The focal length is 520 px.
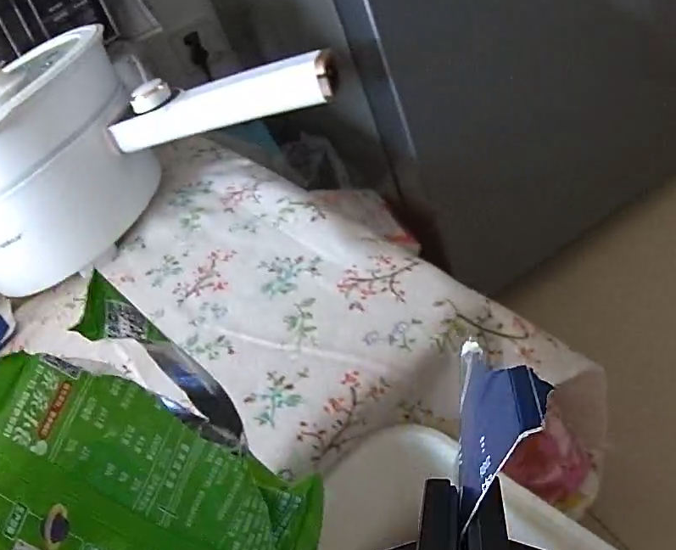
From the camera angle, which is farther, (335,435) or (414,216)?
(414,216)

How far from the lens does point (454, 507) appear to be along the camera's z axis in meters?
0.099

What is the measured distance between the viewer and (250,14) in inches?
30.28

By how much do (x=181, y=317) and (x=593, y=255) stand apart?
1.739 feet

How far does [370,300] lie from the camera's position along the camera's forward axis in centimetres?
38.3

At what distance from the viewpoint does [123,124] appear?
0.509 meters

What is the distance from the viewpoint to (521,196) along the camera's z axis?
2.094ft

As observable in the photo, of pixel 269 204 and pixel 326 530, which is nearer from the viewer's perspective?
pixel 326 530

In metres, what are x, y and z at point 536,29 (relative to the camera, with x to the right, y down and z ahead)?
(0.188, -0.250, 0.548)

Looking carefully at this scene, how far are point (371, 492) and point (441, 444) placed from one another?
54 mm

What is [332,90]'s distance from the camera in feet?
1.508

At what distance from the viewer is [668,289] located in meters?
0.645

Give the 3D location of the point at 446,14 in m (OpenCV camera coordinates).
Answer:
(0.088, -0.234, 0.502)

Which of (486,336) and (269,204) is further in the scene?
(269,204)

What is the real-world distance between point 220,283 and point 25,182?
0.202 meters

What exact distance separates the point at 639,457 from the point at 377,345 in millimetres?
341

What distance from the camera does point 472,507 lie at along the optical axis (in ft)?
0.317
